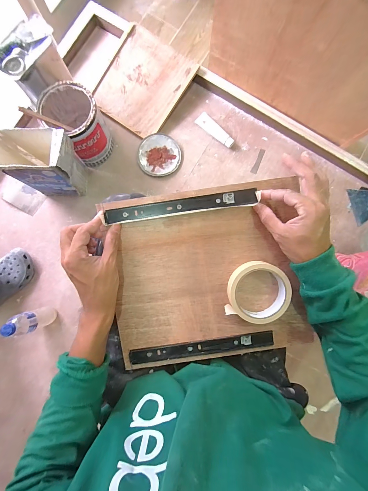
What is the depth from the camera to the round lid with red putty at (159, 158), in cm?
83.7
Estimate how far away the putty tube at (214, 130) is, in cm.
84.1
